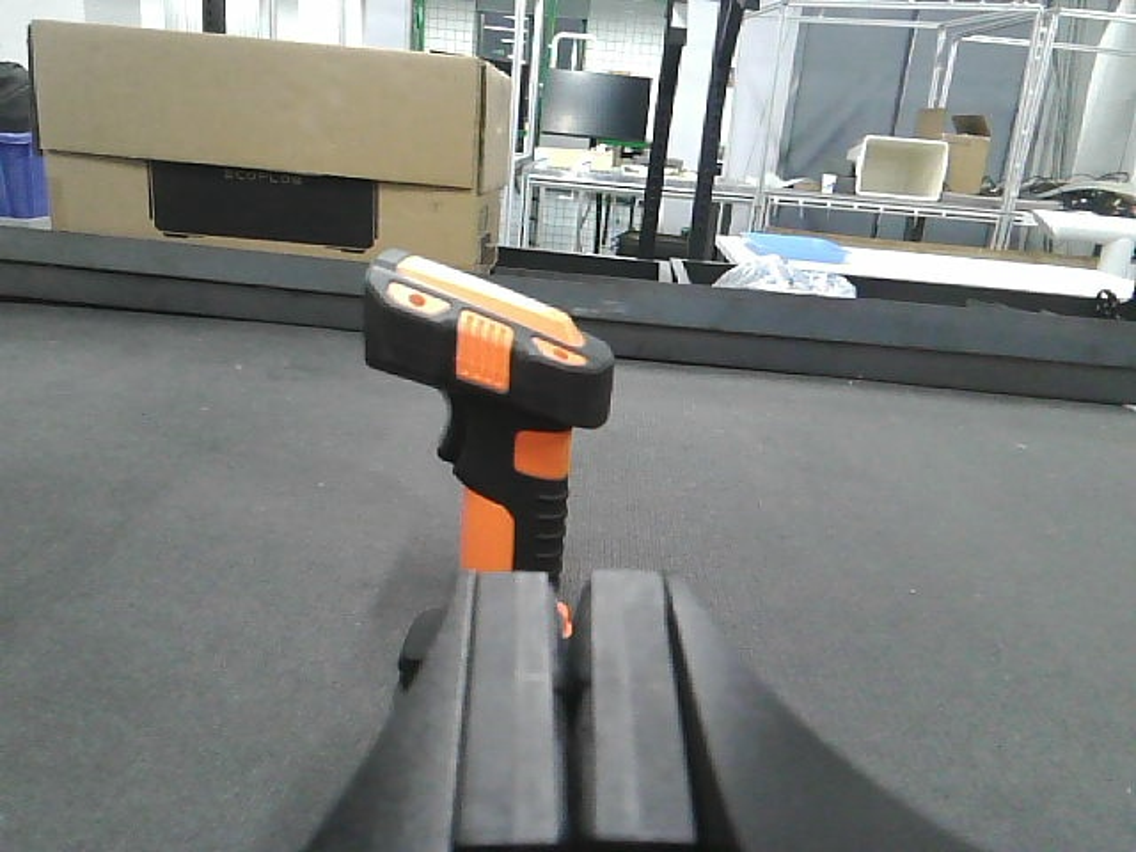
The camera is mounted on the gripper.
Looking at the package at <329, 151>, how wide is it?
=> 0.214 m
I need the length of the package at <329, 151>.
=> 0.495 m
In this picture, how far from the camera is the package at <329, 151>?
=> 0.927 m
